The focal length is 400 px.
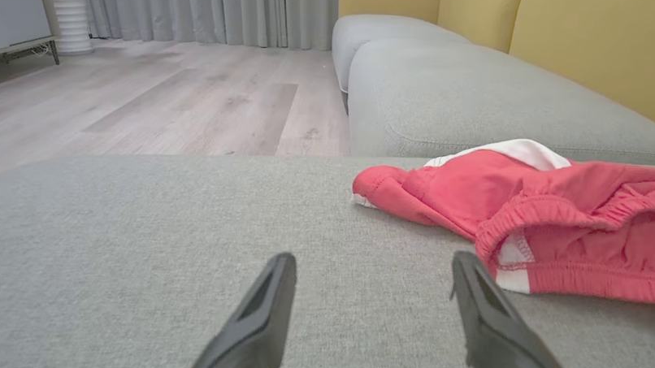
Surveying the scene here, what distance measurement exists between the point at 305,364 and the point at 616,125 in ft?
2.328

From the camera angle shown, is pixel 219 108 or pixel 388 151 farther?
pixel 219 108

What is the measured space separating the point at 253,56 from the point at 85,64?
41.89 inches

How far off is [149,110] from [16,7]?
1.103 metres

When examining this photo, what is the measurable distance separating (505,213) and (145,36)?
3938 millimetres

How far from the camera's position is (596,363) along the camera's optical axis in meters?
0.170

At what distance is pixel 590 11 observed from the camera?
104.9 cm

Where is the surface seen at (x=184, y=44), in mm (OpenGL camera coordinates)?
(-1144, 1124, -3511)

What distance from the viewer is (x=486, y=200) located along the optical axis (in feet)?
0.873

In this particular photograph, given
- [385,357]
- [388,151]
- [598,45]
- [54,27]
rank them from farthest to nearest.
[54,27] > [598,45] > [388,151] > [385,357]

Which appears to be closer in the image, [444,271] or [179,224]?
[444,271]

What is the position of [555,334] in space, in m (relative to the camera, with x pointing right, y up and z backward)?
(0.119, -0.078, -0.187)

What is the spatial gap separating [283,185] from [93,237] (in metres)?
0.143

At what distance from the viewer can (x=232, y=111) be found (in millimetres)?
1858

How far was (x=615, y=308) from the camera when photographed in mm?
201

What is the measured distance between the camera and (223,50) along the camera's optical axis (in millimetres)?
3254

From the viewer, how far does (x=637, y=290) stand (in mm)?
188

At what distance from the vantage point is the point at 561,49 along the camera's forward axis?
1.183 metres

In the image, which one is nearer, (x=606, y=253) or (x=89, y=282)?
(x=606, y=253)

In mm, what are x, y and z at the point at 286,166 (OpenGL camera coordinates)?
(-39, 16, -402)

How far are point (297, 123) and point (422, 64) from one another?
83.8 centimetres

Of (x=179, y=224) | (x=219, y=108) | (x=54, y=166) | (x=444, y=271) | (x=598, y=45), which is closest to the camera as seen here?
(x=444, y=271)

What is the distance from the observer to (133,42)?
3.429 m
